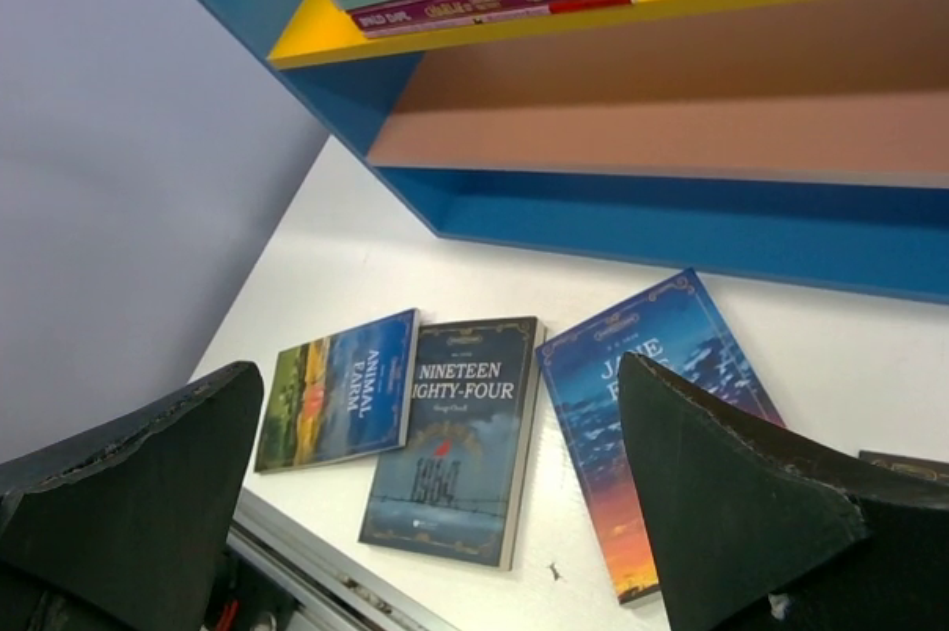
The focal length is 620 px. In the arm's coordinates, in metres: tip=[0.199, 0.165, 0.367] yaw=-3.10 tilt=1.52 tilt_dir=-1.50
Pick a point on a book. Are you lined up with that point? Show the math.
Book: pixel (447, 493)
Going straight down, the gripper lands at: (738, 604)
Gap right in the image ≈ -0.199 m
Gap up in the image ≈ 0.098 m
Image right, in the arm's axes = (cos(yaw), sin(yaw)) = (cos(-3.10), sin(-3.10)) = (-0.999, -0.042)
Image up, in the arm's axes = (-sin(yaw), cos(yaw)) = (0.042, -0.999)
Move = gap right × image right + gap up × image up = -0.199 × (-0.999, -0.042) + 0.098 × (0.042, -0.999) = (0.203, -0.090) m
Goal = tip + move = (0.199, 0.165) + (0.203, -0.090) = (0.402, 0.075) m
Length of the move = √(0.203² + (-0.090)²) = 0.222 m
Lined up (within 0.02 m)? 0.222 ≥ 0.02, so no
